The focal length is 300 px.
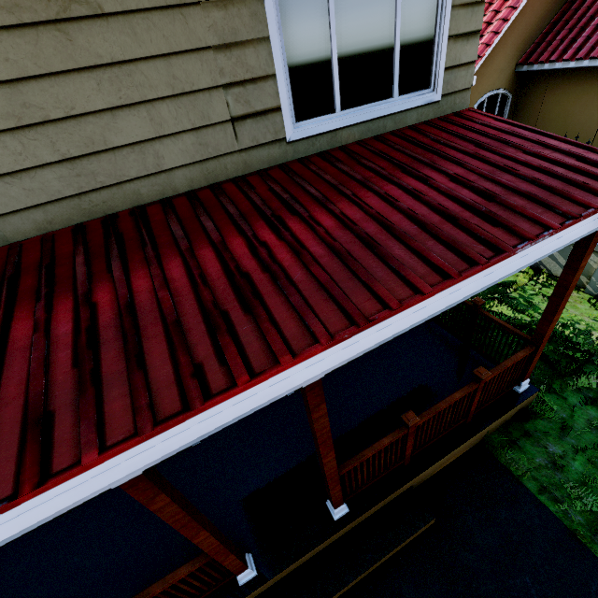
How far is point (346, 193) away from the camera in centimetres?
256

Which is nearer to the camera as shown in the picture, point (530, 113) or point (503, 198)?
point (503, 198)

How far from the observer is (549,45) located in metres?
10.4

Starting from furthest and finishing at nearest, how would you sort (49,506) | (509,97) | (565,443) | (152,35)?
(509,97) → (565,443) → (152,35) → (49,506)

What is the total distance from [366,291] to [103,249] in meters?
1.99

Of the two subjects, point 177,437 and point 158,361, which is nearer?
point 177,437

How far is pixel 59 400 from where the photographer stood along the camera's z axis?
149 cm

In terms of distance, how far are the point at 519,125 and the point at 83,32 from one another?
160 inches

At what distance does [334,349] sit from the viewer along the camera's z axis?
1646mm

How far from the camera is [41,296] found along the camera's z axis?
1.96 metres

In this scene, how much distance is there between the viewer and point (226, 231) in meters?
2.34

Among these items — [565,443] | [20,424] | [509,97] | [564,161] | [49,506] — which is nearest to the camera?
[49,506]

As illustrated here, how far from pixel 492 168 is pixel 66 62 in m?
3.45

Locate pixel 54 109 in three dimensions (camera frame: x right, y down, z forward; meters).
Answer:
(-1.73, -1.34, 2.12)

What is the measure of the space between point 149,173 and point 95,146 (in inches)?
15.5

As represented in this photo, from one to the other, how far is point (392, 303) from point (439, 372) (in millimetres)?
3801

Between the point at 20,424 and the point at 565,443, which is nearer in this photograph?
the point at 20,424

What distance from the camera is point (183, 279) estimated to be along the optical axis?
2006mm

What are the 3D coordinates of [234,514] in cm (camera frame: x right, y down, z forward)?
(-81, 272, 377)

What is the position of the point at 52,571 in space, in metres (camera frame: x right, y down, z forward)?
(-2.96, 3.28, 3.60)

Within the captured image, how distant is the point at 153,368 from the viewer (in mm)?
1577

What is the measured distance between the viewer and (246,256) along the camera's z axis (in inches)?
83.7

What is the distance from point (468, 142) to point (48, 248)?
13.1 feet
